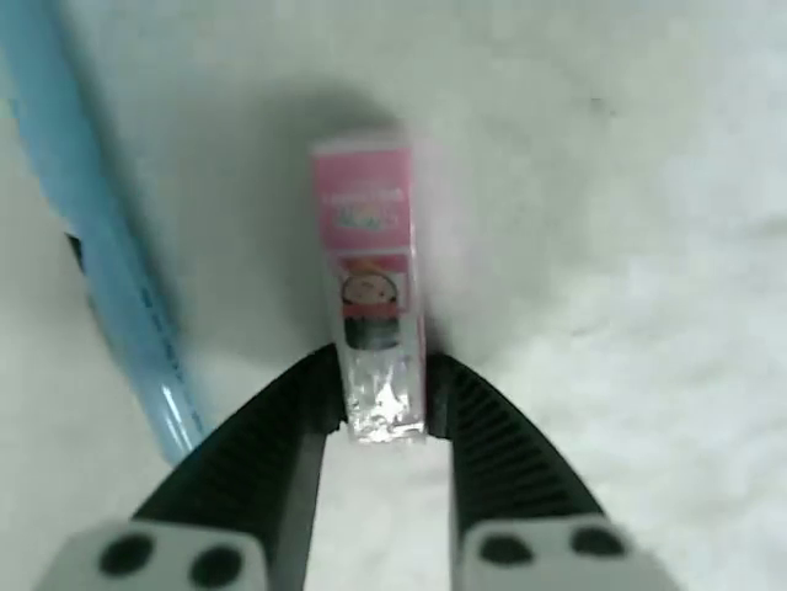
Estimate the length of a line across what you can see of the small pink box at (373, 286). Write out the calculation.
Physical span ≈ 1.7 cm
Edge pixels: (329, 290), (419, 282)
Span in the image = √((419 − 329)² + (290 − 282)²) = 90 px
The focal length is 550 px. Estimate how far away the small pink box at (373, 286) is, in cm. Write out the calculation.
Depth = focal length × physical span ÷ span in the image = 550 × 1.7 ÷ 90 = 10.4 cm
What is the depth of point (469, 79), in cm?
10.4
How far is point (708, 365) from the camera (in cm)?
13.0
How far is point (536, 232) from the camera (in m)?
0.117
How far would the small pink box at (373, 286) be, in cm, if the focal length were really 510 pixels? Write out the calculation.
Depth = focal length × physical span ÷ span in the image = 510 × 1.7 ÷ 90 = 9.6 cm
